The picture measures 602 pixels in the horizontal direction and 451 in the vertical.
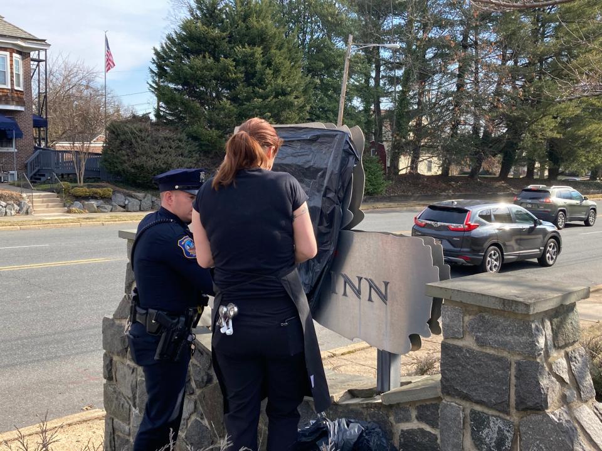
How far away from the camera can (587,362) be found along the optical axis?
2406mm

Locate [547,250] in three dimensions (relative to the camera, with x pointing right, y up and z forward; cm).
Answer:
(558, -57, 1291)

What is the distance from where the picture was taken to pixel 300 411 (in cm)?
329

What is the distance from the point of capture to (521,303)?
210 cm

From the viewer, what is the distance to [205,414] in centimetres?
353

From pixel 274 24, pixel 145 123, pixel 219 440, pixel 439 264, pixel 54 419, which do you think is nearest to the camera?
pixel 439 264

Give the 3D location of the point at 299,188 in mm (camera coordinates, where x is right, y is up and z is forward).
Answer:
(-7, 167, 2561)

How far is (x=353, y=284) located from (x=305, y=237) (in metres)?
0.67

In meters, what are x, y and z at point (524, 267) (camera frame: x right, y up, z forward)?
(5.01, -0.93, 12.79)

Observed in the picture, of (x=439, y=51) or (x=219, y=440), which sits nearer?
(x=219, y=440)

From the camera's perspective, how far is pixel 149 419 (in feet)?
10.2

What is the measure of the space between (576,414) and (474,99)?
1260 inches

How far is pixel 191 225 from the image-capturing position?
2.82 metres

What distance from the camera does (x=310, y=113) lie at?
3212 centimetres

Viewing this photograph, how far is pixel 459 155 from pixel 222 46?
15807mm

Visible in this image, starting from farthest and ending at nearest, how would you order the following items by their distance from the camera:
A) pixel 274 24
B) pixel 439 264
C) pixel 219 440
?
pixel 274 24 → pixel 219 440 → pixel 439 264

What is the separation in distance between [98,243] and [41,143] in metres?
22.3

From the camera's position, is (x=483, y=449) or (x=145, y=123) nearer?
(x=483, y=449)

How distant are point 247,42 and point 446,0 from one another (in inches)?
456

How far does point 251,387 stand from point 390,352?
2.78ft

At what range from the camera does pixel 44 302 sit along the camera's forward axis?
8062mm

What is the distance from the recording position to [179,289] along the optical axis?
3080 mm

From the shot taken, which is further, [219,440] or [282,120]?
[282,120]
